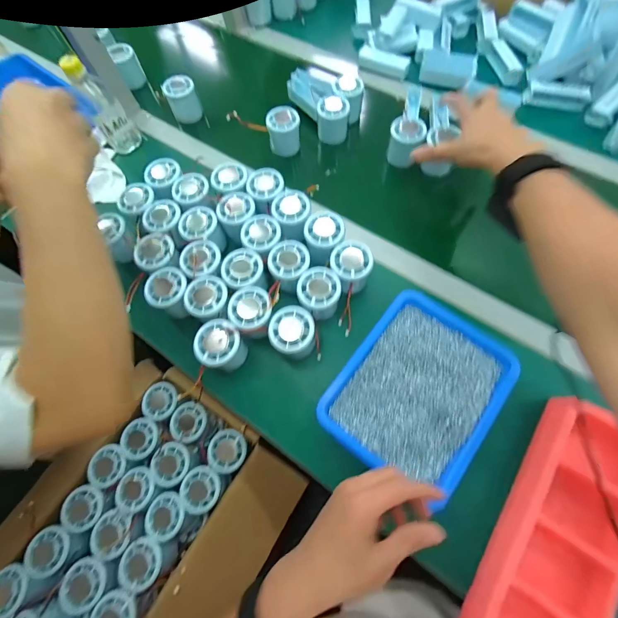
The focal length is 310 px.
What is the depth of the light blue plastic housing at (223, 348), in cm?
39.8
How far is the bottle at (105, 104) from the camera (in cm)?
52.4
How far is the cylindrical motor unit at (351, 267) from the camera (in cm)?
43.5
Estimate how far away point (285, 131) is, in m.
0.528
